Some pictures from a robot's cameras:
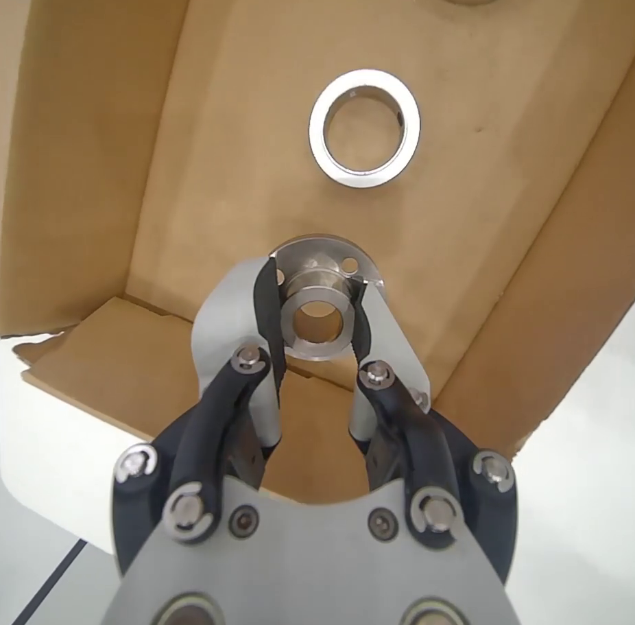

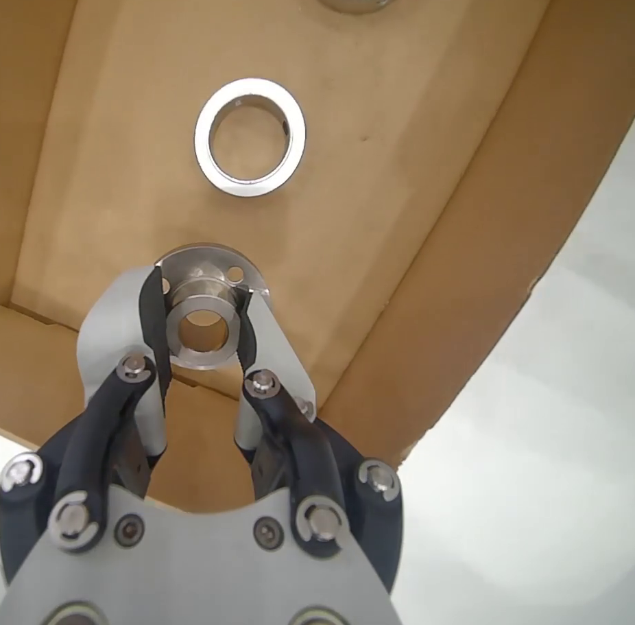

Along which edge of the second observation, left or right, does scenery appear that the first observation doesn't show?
Right
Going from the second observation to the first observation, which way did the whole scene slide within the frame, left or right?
Right
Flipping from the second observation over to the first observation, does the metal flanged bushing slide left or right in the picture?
Right
